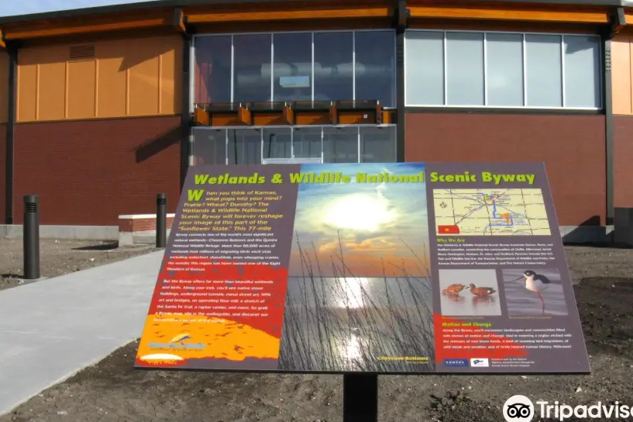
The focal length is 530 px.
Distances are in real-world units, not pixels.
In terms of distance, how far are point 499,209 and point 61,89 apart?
21.4 m

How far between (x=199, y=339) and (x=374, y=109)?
16590 millimetres

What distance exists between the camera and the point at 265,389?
4.55 metres

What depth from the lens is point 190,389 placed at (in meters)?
4.58

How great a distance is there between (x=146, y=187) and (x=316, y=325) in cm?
1826

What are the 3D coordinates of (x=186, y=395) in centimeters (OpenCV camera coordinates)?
(-108, 153, 445)

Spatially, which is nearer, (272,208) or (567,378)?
(272,208)

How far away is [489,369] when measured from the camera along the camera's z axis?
2.34m

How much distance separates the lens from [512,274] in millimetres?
2610

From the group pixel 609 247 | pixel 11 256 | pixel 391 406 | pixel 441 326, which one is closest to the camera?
pixel 441 326

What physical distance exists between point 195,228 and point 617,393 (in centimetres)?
365

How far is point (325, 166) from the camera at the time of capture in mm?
3151

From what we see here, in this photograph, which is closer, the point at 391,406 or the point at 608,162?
the point at 391,406

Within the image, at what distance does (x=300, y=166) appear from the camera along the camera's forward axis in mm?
3189

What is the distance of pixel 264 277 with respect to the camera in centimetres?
275

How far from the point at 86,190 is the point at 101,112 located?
302 centimetres

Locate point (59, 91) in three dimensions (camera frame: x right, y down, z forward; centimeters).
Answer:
(-992, -462, 2073)

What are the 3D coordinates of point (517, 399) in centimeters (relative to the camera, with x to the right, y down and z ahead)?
(159, 149, 416)

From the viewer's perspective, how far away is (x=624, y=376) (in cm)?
464

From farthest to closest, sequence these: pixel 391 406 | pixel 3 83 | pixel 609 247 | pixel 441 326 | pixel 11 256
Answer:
pixel 3 83, pixel 609 247, pixel 11 256, pixel 391 406, pixel 441 326

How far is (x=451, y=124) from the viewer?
60.5 ft

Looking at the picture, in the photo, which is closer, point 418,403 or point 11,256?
point 418,403

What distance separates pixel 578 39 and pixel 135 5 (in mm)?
15861
